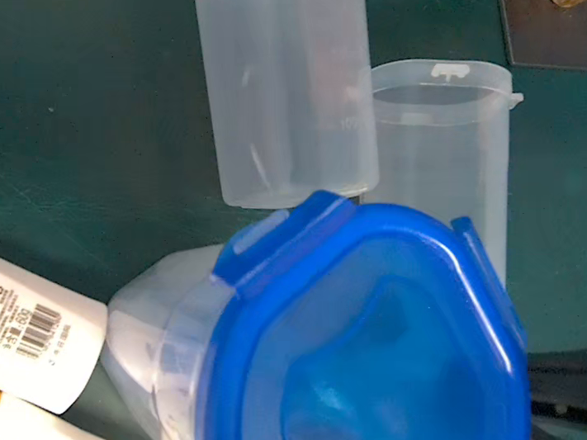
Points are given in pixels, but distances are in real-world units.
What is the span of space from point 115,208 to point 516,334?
16.4 centimetres

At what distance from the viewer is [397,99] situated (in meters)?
0.262

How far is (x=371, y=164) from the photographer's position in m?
0.237

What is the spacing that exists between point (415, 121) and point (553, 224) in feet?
0.690

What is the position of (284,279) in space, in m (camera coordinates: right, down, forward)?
(-0.002, 0.011, 0.113)

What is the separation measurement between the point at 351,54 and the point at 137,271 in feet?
0.417

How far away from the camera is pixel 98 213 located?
0.232m

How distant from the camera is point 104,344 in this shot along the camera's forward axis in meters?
0.222

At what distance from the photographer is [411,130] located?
0.263 m

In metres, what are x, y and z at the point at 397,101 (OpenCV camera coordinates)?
(0.048, -0.053, 0.262)

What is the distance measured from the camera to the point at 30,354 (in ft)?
0.631

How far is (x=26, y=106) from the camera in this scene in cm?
21.5

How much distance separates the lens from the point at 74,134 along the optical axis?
0.227m

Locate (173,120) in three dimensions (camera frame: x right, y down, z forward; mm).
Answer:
(-57, -44, 252)

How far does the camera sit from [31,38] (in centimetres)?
21.6

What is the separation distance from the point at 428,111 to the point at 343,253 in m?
0.161

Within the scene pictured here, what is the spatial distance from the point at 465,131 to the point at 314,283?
17.4cm
